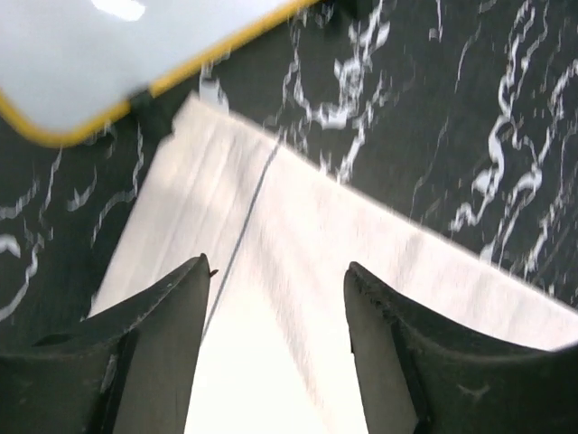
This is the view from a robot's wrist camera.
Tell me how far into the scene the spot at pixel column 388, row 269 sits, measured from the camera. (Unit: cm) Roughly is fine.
The depth of the spot at pixel column 388, row 269 is 29 cm.
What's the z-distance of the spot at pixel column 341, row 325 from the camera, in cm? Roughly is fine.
The spot at pixel column 341, row 325 is at a depth of 29 cm.
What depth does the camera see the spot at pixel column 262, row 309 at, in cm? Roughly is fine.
The estimated depth of the spot at pixel column 262, row 309 from the camera is 27 cm.
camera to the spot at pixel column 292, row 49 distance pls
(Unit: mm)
The depth of the spot at pixel column 292, row 49 is 257 mm.
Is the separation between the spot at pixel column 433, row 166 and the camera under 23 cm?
No.
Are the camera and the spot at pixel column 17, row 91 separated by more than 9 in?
No.
